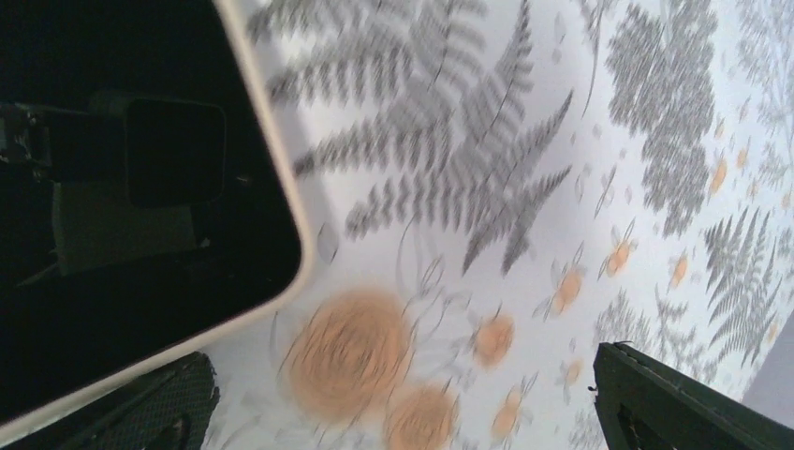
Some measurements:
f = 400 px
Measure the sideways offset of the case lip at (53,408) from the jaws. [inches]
Maybe 2.9in to the left.
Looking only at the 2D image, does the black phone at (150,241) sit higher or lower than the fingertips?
In the 2D image, the black phone at (150,241) appears higher than the fingertips.
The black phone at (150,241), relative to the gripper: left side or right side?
My answer: left.
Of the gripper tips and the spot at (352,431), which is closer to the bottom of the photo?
The spot at (352,431) is closer to the bottom edge than the gripper tips.
